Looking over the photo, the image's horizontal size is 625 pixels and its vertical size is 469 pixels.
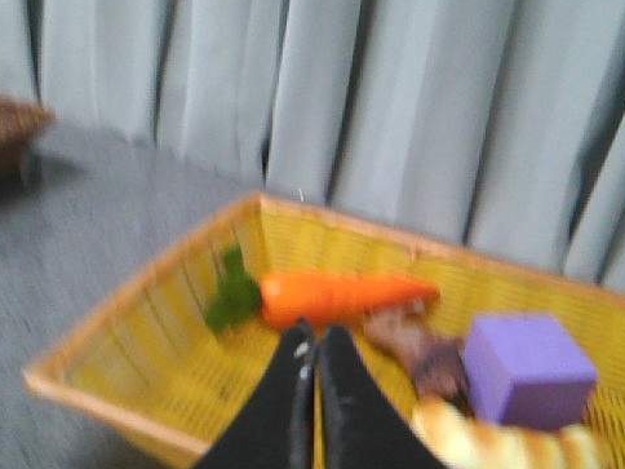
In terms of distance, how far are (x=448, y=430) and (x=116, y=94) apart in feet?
1.960

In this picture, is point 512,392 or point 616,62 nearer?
point 512,392

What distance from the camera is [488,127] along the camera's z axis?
651mm

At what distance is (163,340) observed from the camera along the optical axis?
1.347 ft

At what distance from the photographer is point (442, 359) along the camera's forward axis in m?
0.436

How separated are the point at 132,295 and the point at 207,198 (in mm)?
301

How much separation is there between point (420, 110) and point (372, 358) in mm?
286

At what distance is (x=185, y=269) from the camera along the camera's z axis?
444mm

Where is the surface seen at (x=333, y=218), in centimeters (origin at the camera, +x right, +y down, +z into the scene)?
(1.8, -1.3, 53.1)

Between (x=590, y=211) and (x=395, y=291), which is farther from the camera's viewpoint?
(x=590, y=211)

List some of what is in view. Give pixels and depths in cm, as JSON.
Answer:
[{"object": "purple block", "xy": [528, 371], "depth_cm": 39.0}, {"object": "yellow basket", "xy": [129, 346], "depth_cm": 38.2}]

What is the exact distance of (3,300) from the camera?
0.472 m

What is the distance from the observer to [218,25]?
672 mm

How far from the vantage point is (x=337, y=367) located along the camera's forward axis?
3.72 inches

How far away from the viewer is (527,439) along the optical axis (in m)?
0.365

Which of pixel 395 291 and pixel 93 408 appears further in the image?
pixel 395 291

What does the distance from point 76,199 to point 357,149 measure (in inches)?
11.87

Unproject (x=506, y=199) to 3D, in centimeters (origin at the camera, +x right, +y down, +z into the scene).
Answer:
(20.5, -3.7, 66.6)
